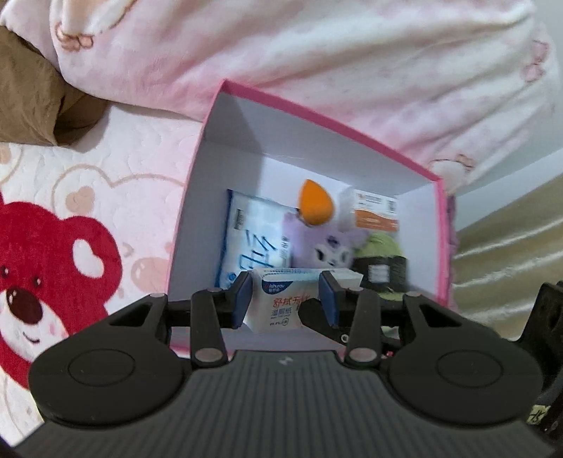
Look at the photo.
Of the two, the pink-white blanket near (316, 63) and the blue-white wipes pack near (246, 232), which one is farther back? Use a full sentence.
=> Of the pink-white blanket and the blue-white wipes pack near (246, 232), the one with the larger depth is the blue-white wipes pack.
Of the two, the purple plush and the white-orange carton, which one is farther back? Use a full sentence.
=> Of the purple plush and the white-orange carton, the one with the larger depth is the white-orange carton.
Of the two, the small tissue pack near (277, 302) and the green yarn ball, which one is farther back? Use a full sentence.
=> Of the small tissue pack near (277, 302) and the green yarn ball, the one with the larger depth is the green yarn ball.
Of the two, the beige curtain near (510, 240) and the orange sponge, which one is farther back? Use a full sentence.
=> Of the beige curtain and the orange sponge, the one with the larger depth is the beige curtain.
